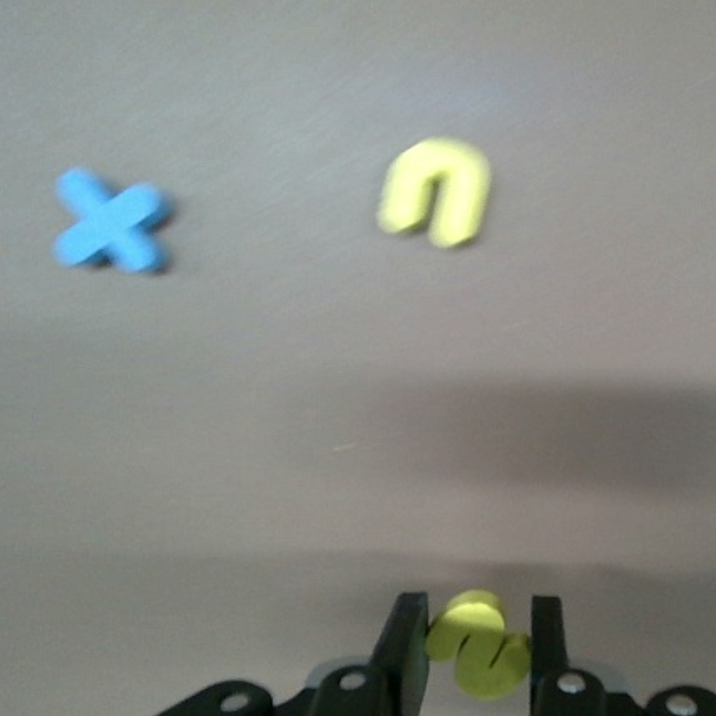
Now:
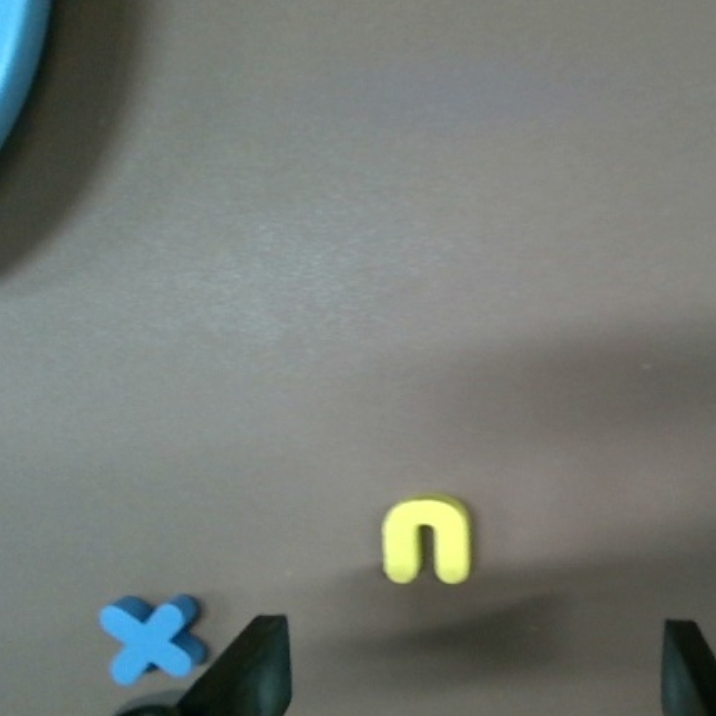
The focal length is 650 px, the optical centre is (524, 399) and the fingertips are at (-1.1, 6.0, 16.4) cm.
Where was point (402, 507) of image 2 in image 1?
[421, 146]
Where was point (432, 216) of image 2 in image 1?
out of view
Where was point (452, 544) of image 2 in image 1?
[460, 200]
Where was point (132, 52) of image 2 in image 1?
out of view
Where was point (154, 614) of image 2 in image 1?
[119, 197]
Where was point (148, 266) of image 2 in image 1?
out of view
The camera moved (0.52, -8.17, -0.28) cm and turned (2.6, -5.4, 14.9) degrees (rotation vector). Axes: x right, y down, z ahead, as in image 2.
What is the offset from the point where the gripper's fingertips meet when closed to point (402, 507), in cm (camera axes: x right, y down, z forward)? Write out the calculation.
Match in image 1: (421, 146)
Lens distortion: small
Corrected for the turn = (421, 146) rotated by (-2.6, 5.4, -14.9) degrees = (428, 208)
Parallax in y = 208 - 507 = -299 px
Pixels from centre = 208 - 399 = -191 px
Depth = (focal length · move down - pixels from centre · move ahead) / parallax = (650 · (-8.17) - (-191) · (-0.28)) / (-299) = (-5310.5 - 53.48) / (-299) = -5363.98 / (-299) = 17.9 cm
Right of the camera = (x - centre x) · depth / focal length = (402 - 524) · 17.9 / 650 = -3.4 cm
Down from the camera = (y - centre y) · depth / focal length = (507 - 399) · 17.9 / 650 = 3.0 cm
From the fingertips = (right, down, depth) - fingertips = (-3.4, 3.0, 17.9) - (-1.1, 6.0, 16.4) = (-2.3, -3.0, 1.5) cm
Would closing now pinch that exact spot? no
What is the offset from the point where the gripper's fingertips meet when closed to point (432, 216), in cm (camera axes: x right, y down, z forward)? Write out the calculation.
Match in image 1: out of view, so can't triangulate
Depth by eye ≈ 17.7 cm
Right of the camera = (x - centre x) · depth / focal length = (432 - 524) · 17.7 / 650 = -2.5 cm
Down from the camera = (y - centre y) · depth / focal length = (216 - 399) · 17.7 / 650 = -5.0 cm
From the fingertips = (right, down, depth) - fingertips = (-2.5, -5.0, 17.7) - (-1.1, 6.0, 16.4) = (-1.4, -11.0, 1.3) cm
Would closing now pinch that exact spot? no
